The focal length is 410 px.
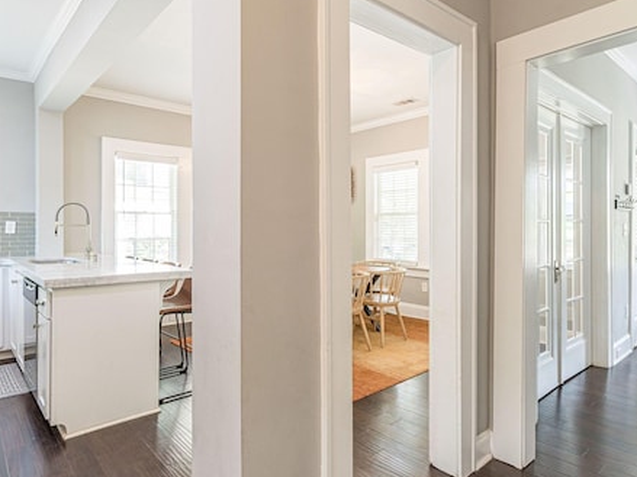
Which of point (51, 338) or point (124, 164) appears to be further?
point (124, 164)

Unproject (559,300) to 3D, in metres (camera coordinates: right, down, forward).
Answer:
(1.83, 0.47, 3.25)

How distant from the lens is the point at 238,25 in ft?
3.99

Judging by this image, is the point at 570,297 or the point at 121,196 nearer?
the point at 570,297

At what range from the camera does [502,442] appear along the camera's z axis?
2.26 meters

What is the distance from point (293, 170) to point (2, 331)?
12.6 ft

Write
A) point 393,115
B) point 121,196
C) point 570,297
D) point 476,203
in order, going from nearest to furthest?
point 476,203
point 570,297
point 121,196
point 393,115

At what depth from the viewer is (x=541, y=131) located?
3.06 m

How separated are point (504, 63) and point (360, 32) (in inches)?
55.2

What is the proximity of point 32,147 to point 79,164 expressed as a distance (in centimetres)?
46

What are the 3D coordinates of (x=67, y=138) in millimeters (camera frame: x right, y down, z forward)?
(-2754, -1099, 4337)

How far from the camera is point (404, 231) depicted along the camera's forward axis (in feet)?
19.3

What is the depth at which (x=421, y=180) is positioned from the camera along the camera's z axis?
5.61 metres

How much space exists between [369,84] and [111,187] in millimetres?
3145

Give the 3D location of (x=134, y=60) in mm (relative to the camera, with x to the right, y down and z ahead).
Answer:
(-1718, -1662, 3697)

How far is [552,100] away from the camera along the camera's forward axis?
294 cm

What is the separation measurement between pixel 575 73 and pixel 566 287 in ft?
5.43

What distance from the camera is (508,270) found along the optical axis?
86.5 inches

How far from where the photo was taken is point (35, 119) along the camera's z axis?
13.3ft

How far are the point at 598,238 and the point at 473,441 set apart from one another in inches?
95.9

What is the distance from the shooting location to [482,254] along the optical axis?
2.22m

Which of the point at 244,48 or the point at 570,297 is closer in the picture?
the point at 244,48

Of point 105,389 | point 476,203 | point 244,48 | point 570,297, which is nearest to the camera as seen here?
point 244,48
